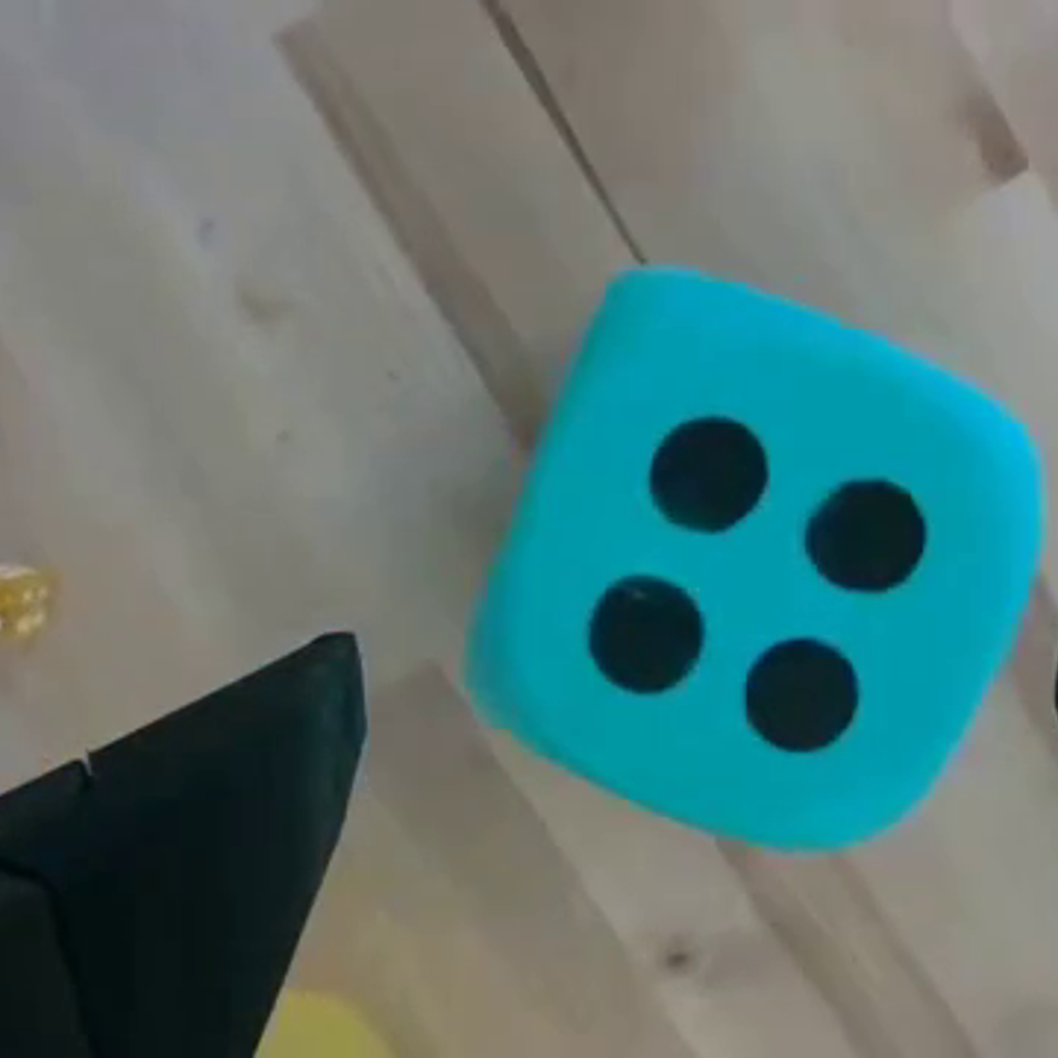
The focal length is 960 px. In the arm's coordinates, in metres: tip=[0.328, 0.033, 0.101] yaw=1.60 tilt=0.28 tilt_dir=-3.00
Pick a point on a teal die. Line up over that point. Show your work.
Teal die: at (747, 559)
Going straight down, the gripper lands at: (727, 629)
Offset right in the image: about 0.002 m
Offset up in the image: about 0.010 m
Image right, in the arm's axes = (cos(yaw), sin(yaw)) = (cos(1.60), sin(1.60)) = (-0.029, 1.000)
Image up, in the arm's axes = (-sin(yaw), cos(yaw)) = (-1.000, -0.029)
Move = offset right * image right + offset up * image up = 0.002 * (-0.029, 1.000) + 0.010 * (-1.000, -0.029) = (-0.010, 0.002) m
New position = tip + move = (0.328, 0.033) + (-0.010, 0.002) = (0.318, 0.035) m
Distance to move = sqrt((-0.010)^2 + 0.002^2) = 0.010 m
Lined up before the move (within 0.02 m)? 0.010 < 0.02, so yes
